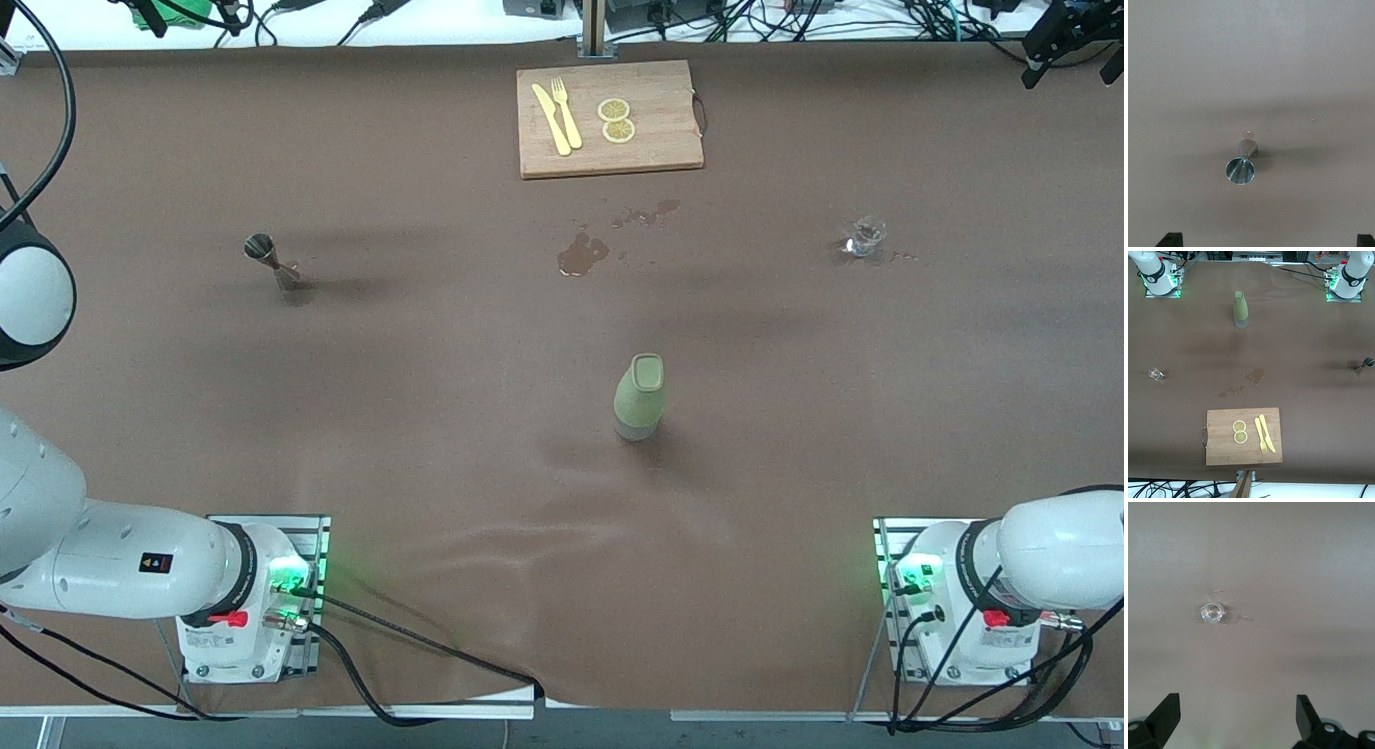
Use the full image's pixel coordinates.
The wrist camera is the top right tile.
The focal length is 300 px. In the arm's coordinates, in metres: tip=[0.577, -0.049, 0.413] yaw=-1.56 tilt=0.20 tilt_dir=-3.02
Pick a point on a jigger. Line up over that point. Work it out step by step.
Jigger: at (1242, 165)
Going straight down, the gripper lands at: (1279, 98)
Offset right in the picture ≈ -0.065 m
Offset up in the picture ≈ -0.094 m
Picture right, in the arm's axes = (cos(yaw), sin(yaw)) = (cos(-1.56), sin(-1.56)) = (0.011, -1.000)
Picture up, in the arm's axes = (-sin(yaw), cos(yaw)) = (1.000, 0.011)
Move = offset right * picture right + offset up * picture up = -0.065 * (0.011, -1.000) + (-0.094) * (1.000, 0.011) = (-0.095, 0.064) m
New position = tip + move = (0.577, -0.049) + (-0.095, 0.064) = (0.482, 0.015) m
Distance to move = sqrt((-0.095)^2 + 0.064^2) = 0.115 m
Lined up to begin with (within 0.02 m)? 0.115 >= 0.02, so no
